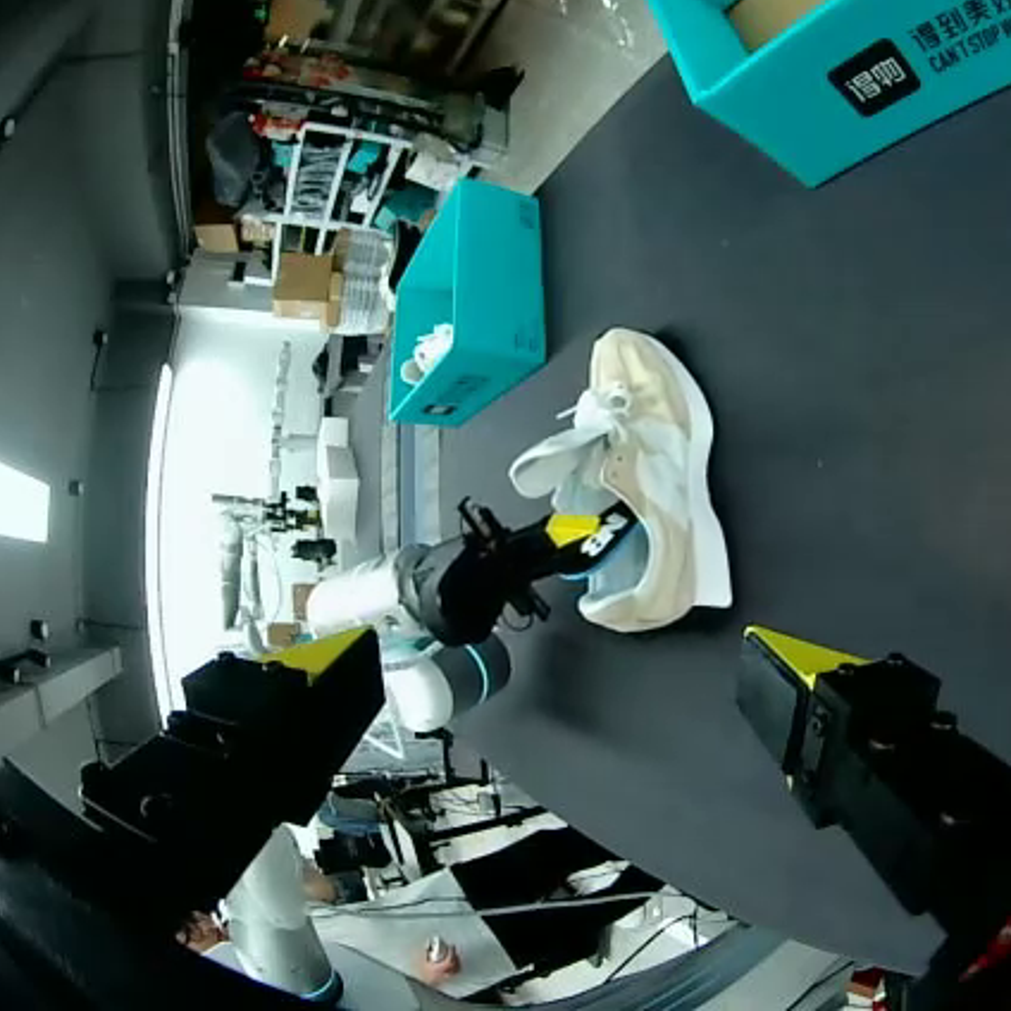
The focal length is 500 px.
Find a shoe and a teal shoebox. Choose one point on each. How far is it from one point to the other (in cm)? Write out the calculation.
Shoe: at (637, 444), depth ≈ 40.3 cm
Teal shoebox: at (473, 277), depth ≈ 64.6 cm
Offset in the image plane ≈ 29.6 cm
Depth offset = 64.6 - 40.3 = 24.3 cm
Total distance = sqrt(offset in the image plane^2 + depth offset^2) = sqrt(29.6^2 + 24.3^2) = 38.3 cm
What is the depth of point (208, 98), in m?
2.227
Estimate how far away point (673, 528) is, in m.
0.389
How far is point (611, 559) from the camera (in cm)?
43.3
